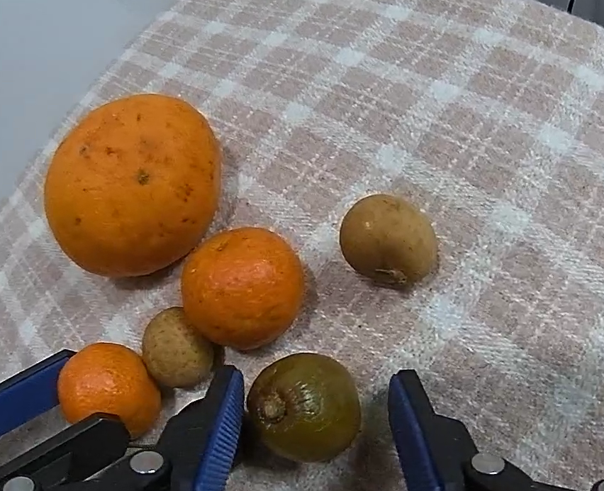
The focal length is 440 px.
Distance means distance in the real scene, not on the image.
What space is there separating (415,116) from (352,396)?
4.19 inches

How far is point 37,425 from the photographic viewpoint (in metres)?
0.161

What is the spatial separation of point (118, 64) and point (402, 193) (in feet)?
0.702

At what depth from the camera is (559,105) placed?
0.461ft

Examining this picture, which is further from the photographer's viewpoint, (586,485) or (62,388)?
(62,388)

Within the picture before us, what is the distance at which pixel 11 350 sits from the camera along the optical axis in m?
0.185

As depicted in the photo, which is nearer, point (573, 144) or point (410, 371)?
point (410, 371)

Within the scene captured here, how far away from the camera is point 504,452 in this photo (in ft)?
0.347

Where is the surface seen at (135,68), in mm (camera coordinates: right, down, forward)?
(-104, -111, 244)

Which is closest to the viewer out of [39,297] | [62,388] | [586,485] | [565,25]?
[586,485]

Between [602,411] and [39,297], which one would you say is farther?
[39,297]

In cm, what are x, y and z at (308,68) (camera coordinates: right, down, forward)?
(0.2, -8.2, 19.1)

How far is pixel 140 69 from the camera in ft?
0.792

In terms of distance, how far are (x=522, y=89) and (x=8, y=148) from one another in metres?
0.294

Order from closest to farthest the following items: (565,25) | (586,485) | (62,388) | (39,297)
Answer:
1. (586,485)
2. (62,388)
3. (565,25)
4. (39,297)

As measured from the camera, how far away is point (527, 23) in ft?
0.526

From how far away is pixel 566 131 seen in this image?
5.35 inches

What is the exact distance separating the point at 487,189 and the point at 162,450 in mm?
125

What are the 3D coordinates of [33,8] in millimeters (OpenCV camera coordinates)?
(-166, -149, 205)

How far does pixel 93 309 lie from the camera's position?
6.94 inches

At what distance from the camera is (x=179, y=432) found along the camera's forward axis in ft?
0.281

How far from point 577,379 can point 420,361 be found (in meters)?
0.049

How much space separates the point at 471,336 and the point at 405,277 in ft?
0.091
